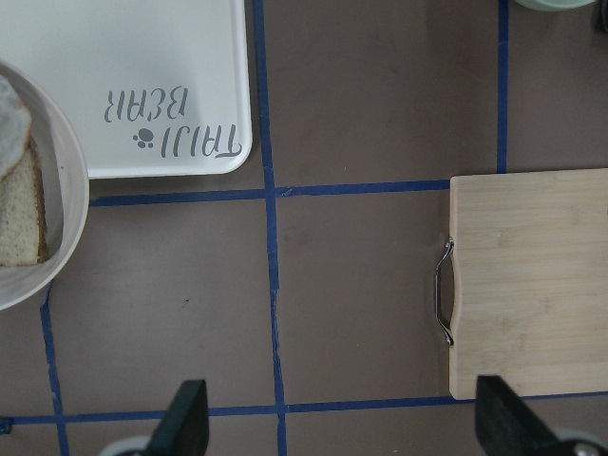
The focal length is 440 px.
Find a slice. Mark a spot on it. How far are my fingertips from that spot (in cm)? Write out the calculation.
Where the fingertips would meet: pixel (339, 390), depth ≈ 16.0 cm
Slice: pixel (22, 195), depth ≈ 35.0 cm
Ahead = object depth - fingertip depth = 35.0 - 16.0 = 19.0 cm
Right of the fingertips ≈ -24.1 cm
Down from the fingertips ≈ -8.4 cm
Straight-line distance = √(ahead² + right² + down²) = √(19.0² + (-24.1)² + (-8.4)²) = 31.8 cm
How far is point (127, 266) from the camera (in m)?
0.459
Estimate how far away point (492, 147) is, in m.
0.446
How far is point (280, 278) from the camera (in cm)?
46.5
